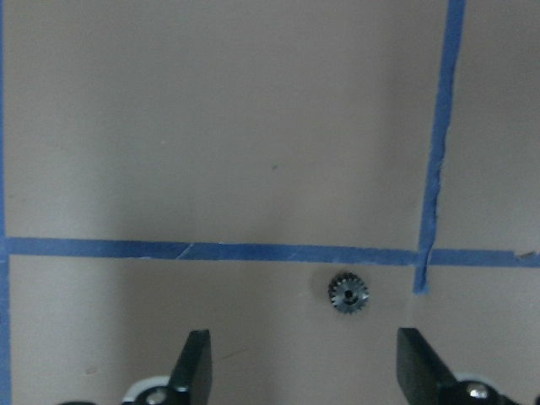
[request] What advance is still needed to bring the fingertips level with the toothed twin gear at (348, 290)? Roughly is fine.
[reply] 7 centimetres
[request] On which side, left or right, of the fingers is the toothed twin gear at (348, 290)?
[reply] right
